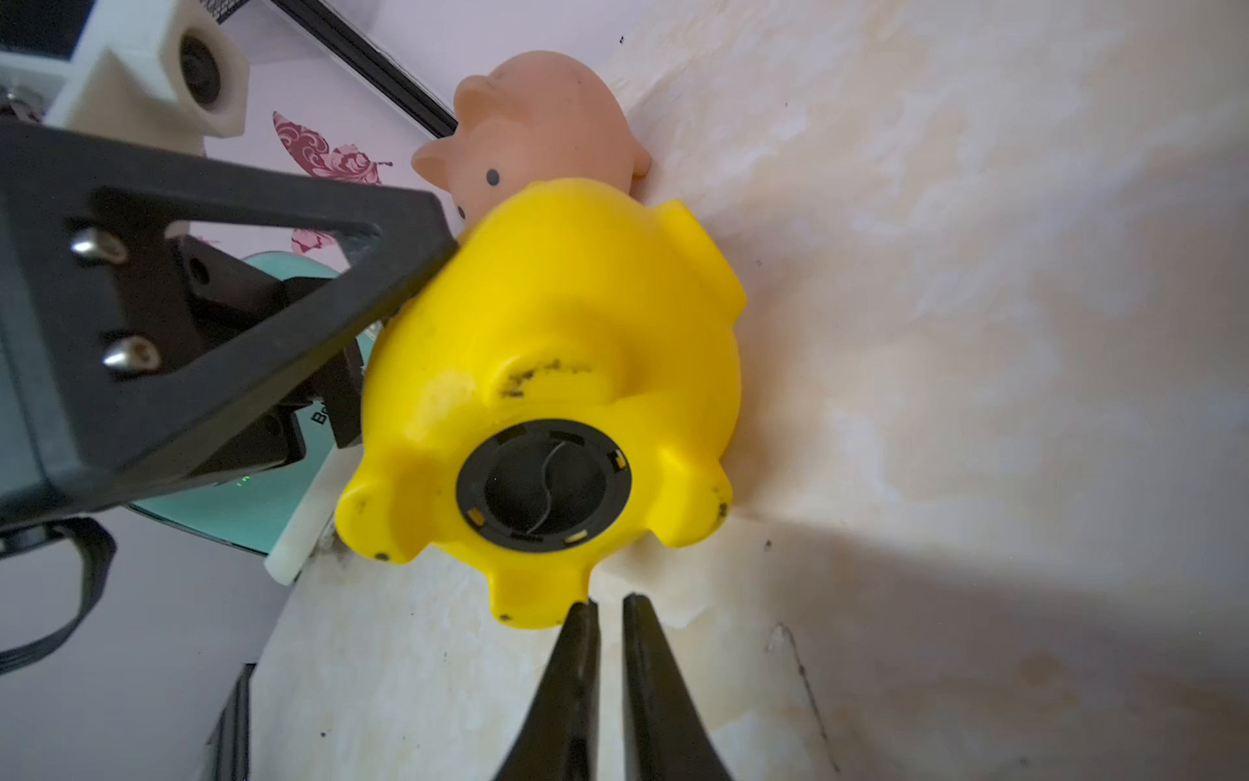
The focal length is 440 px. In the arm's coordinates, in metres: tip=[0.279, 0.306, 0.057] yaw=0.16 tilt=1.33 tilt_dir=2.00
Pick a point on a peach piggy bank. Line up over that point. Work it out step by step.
Peach piggy bank: pixel (540, 115)
Spot straight below the gripper: (611, 625)
Gap right in the image ≈ -0.006 m
Gap up in the image ≈ 0.212 m
Image right, in the arm's axes = (cos(yaw), sin(yaw)) = (cos(0.16), sin(0.16)) = (0.987, 0.159)
Image up, in the arm's axes = (-sin(yaw), cos(yaw)) = (-0.159, 0.987)
Move = gap right × image right + gap up × image up = -0.006 × (0.987, 0.159) + 0.212 × (-0.159, 0.987) = (-0.040, 0.208) m
New position = tip + move = (0.279, 0.306) + (-0.040, 0.208) = (0.239, 0.514) m
Length of the move = √((-0.040)² + 0.208²) = 0.212 m
Lined up to begin with (within 0.02 m)? 0.212 ≥ 0.02, so no
